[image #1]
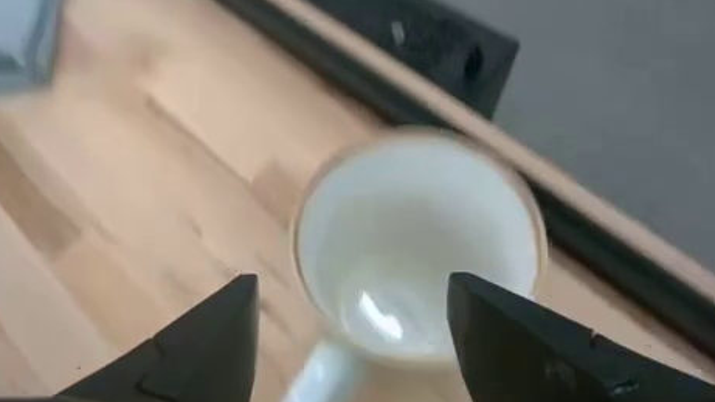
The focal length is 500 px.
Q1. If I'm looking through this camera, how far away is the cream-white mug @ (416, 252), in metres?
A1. About 0.206 meters.

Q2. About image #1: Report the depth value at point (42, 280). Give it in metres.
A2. About 0.305 meters.

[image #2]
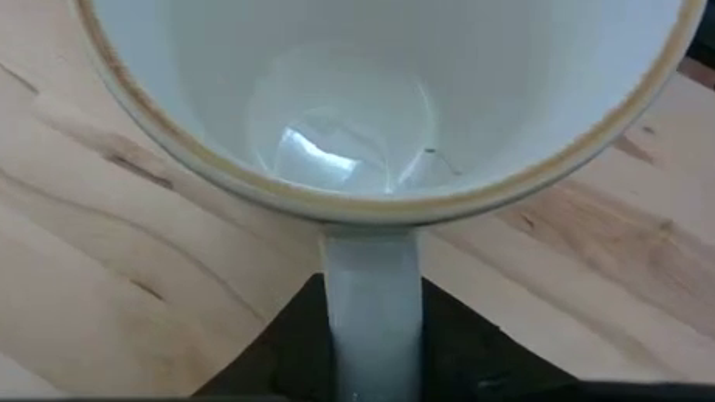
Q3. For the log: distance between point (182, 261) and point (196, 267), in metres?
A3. About 0.006 meters.

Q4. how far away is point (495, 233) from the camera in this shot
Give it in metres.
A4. About 0.190 meters.

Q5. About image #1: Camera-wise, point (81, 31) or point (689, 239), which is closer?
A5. Point (81, 31).

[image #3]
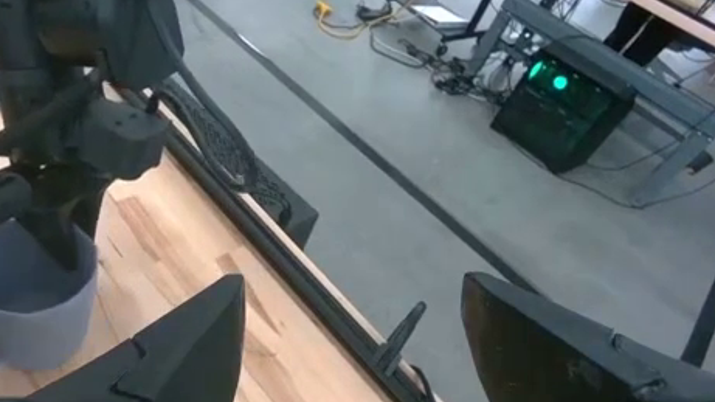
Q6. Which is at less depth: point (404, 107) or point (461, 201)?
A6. Point (461, 201).

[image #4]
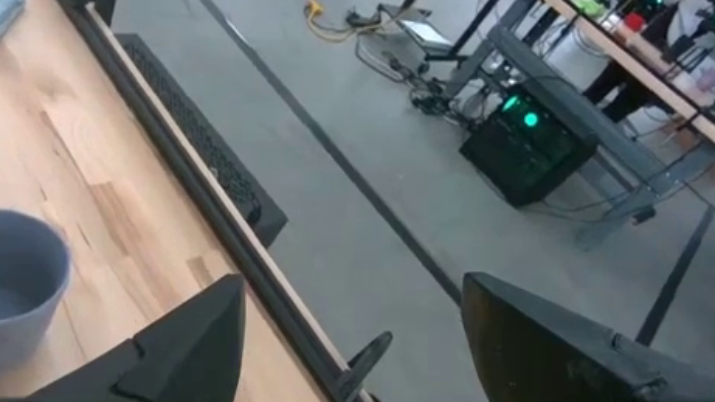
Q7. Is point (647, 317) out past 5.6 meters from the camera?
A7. No.

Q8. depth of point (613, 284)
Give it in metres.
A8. About 2.719 meters.

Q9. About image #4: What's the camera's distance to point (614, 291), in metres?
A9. About 2.692 meters.

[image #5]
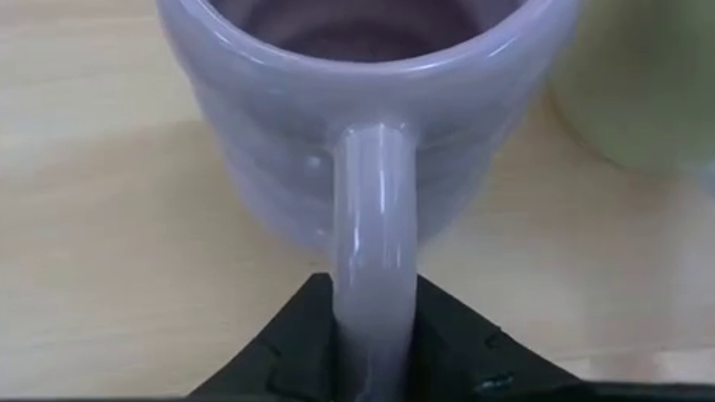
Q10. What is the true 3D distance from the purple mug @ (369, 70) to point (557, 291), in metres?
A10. About 0.138 meters.

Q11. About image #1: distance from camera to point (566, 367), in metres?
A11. About 0.068 meters.

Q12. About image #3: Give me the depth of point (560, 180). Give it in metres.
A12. About 2.630 meters.

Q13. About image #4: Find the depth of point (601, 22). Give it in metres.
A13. About 2.526 meters.

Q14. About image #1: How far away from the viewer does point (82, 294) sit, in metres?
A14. About 0.301 meters.

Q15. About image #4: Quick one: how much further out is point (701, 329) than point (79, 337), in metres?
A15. About 2.499 meters.

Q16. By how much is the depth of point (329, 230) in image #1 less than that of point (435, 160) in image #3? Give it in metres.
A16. 2.152 meters.

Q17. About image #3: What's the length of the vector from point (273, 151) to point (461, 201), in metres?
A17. About 0.826 meters.

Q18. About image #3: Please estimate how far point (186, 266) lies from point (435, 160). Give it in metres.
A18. About 1.947 meters.

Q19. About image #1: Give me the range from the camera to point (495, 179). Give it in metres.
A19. About 0.203 meters.

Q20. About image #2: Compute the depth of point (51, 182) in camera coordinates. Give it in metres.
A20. About 0.174 meters.

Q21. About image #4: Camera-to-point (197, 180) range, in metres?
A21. About 0.549 meters.

